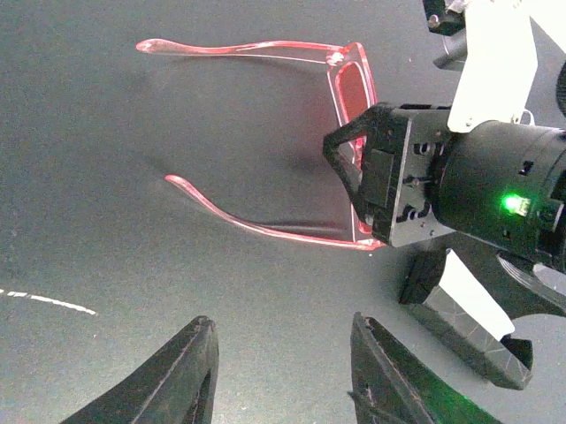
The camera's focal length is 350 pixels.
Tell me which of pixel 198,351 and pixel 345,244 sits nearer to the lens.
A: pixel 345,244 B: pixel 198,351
B: pixel 198,351
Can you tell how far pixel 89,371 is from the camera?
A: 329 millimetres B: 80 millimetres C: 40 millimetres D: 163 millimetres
D: 163 millimetres
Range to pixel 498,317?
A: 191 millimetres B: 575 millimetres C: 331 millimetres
C: 331 millimetres
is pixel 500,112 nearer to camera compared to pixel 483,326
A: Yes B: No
A: Yes
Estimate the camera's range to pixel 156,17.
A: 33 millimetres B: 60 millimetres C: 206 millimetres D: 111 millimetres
C: 206 millimetres
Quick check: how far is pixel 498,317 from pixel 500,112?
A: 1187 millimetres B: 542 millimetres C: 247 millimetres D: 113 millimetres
C: 247 millimetres
